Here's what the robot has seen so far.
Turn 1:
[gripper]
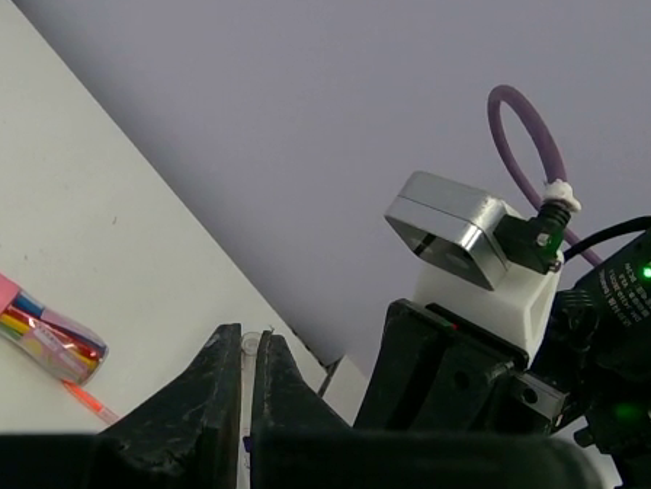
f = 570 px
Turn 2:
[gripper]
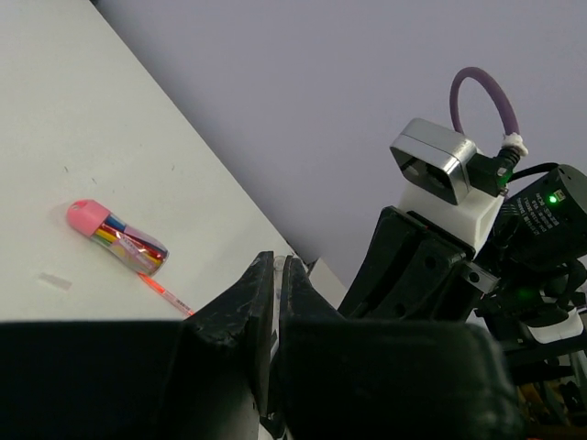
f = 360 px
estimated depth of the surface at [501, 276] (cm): 28.3
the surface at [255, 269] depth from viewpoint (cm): 12.3
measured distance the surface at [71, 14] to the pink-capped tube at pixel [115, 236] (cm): 45.5
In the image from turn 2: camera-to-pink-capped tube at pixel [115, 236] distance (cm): 46.0
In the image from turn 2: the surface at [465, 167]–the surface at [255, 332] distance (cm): 15.9
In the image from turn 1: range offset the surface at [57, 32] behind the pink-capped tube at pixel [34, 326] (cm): 30.7
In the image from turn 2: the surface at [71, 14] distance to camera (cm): 63.1
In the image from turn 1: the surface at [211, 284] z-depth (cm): 71.6
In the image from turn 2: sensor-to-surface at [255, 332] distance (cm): 7.6
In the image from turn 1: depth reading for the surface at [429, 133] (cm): 68.3
